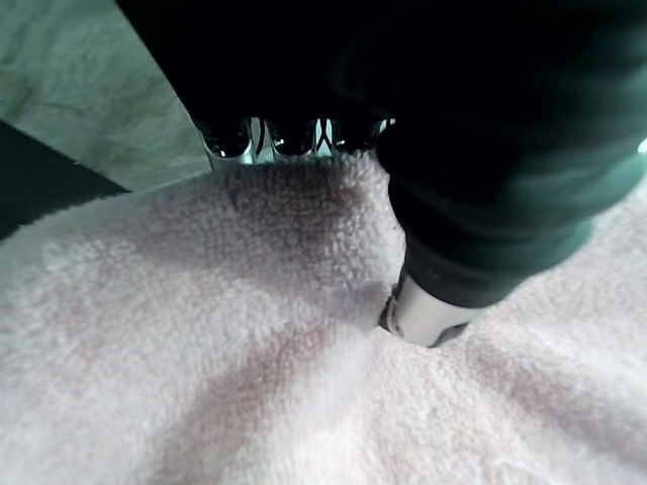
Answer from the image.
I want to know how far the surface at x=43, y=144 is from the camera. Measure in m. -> 0.185 m.
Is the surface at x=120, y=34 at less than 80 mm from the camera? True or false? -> false
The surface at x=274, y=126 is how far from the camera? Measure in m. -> Roughly 0.106 m from the viewpoint.
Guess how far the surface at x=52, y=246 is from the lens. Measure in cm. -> That's 12.1 cm.
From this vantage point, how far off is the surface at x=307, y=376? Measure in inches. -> Looks like 4.2 in.
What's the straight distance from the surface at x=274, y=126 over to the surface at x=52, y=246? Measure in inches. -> I'd say 3.8 in.
